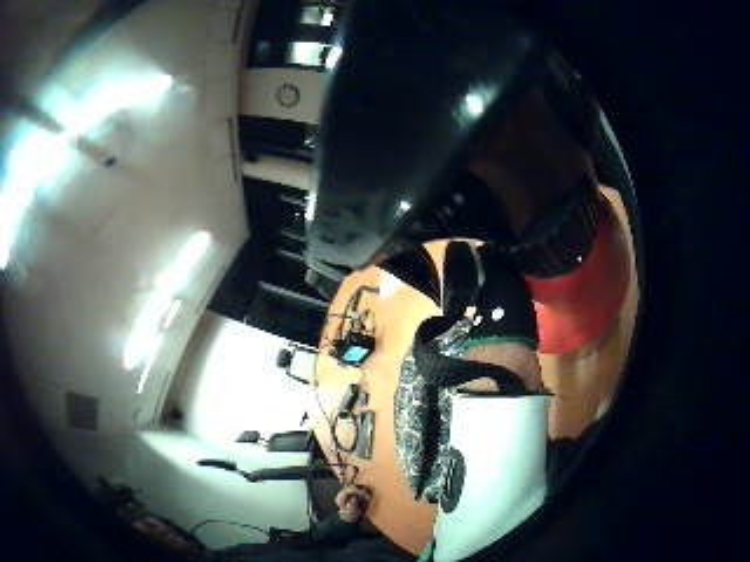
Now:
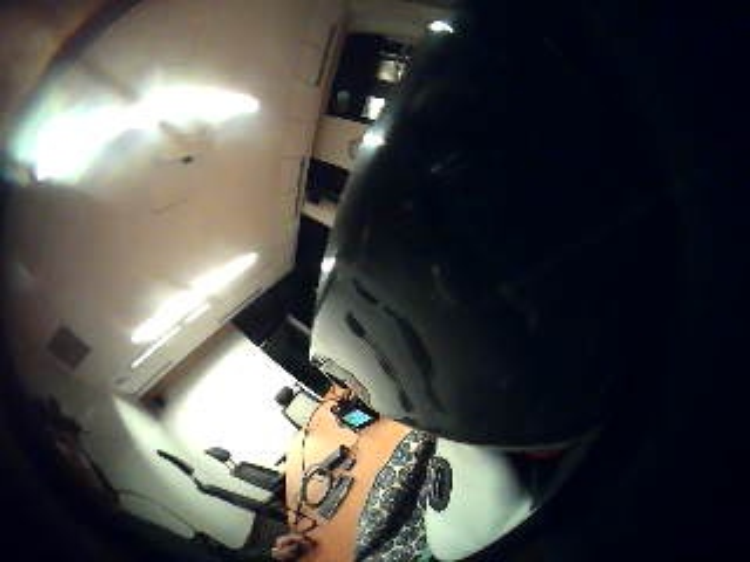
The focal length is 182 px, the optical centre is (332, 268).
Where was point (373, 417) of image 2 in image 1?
[369, 349]
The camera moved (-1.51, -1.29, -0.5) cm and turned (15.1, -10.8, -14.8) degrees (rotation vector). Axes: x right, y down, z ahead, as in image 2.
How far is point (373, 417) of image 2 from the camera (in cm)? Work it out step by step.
In image 1: (369, 349)
Lens distortion: too large to triangulate
Estimated depth ≈ 41.1 cm
